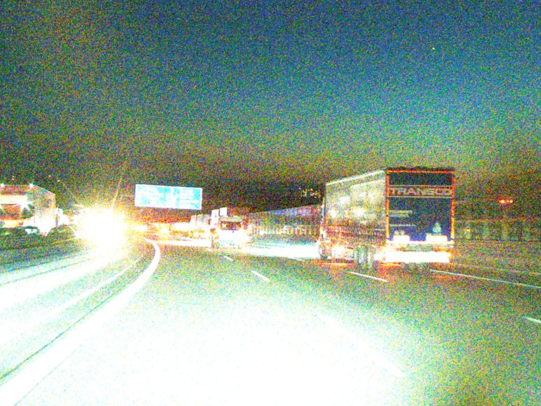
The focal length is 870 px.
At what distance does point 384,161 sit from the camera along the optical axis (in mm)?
31135

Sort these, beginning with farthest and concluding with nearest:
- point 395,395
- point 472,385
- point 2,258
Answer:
point 2,258 > point 472,385 > point 395,395

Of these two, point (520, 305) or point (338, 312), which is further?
point (520, 305)

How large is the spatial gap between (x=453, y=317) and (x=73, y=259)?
9.37 meters

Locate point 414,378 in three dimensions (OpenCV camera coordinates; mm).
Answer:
(1498, 1743, 8987)

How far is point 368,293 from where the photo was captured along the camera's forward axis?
21.7 meters

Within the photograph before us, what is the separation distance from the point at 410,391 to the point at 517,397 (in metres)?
0.98

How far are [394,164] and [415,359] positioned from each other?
2073cm

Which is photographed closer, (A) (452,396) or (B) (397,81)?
(A) (452,396)

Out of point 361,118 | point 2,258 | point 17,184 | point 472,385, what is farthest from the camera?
point 17,184

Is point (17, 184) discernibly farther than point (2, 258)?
Yes

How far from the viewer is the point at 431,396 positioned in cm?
808

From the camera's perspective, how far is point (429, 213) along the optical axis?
30958 millimetres

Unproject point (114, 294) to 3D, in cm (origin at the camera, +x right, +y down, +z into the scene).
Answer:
(-373, 207, 2057)

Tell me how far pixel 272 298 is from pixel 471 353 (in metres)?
9.13

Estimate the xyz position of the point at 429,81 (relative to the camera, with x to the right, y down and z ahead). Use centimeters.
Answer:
(559, -408, 3079)

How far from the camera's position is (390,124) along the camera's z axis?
1212 inches

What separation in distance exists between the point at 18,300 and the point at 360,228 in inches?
876

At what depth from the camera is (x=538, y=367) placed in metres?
9.86

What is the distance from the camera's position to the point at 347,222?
39528mm

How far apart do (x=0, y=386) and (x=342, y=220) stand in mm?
32946

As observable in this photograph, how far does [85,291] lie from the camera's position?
785 inches

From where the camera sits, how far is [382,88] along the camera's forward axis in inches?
1214
